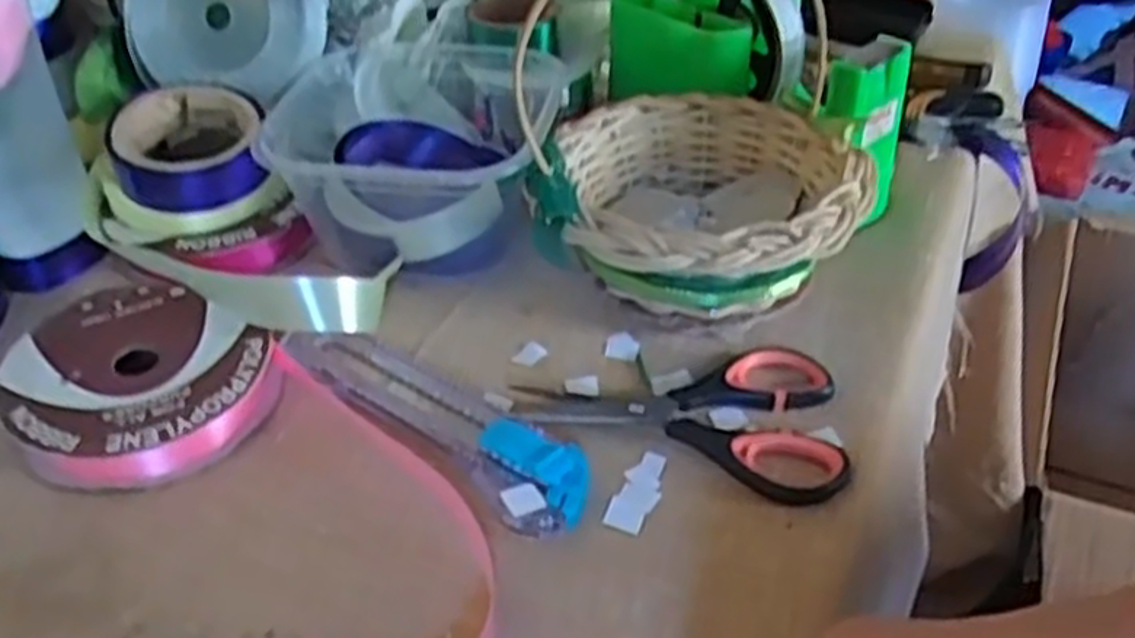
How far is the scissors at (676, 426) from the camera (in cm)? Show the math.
Edge pixels: (513, 385), (840, 491)
Actual size across the view ≈ 12.6 cm
Size in pixels = √((840 − 513)² + (491 − 385)²) = 344 px
Focal length ≈ 1050 px
Depth = focal length × actual size / size in pixels = 1050 × 12.6 / 344 = 38.5 cm
